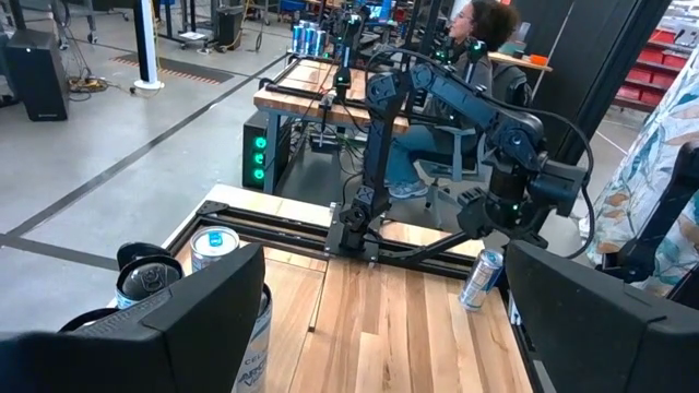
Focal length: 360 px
To line the gripper up with the silver beverage can @ (x=253, y=366), it needs to move 108 mm to the left.
Depth-wise, along the approach, the silver beverage can @ (x=253, y=366) lies in front of the fingers by 175 mm.
In my own camera frame, to point at the silver beverage can @ (x=253, y=366) I have to go down.
